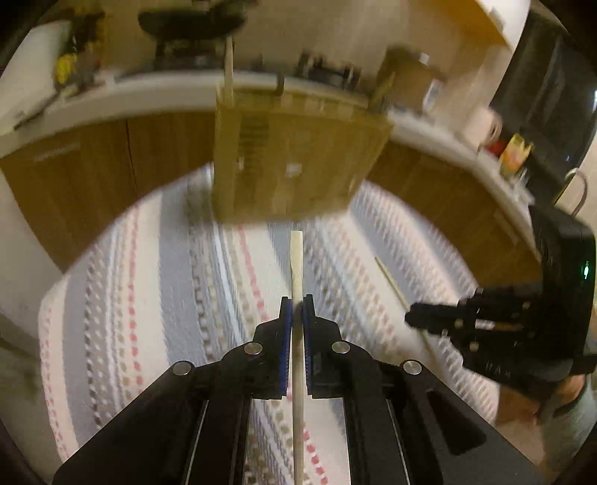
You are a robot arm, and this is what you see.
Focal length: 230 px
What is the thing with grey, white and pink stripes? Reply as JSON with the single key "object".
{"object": "tablecloth"}

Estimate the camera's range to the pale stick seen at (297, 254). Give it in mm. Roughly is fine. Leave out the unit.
138

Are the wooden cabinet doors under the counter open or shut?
The cabinet doors are shut.

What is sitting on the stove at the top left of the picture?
a dark pan

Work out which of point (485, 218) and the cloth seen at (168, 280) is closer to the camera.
cloth seen at (168, 280)

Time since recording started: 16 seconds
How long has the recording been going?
The recording has been going for 16 seconds.

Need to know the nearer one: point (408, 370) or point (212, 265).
point (408, 370)

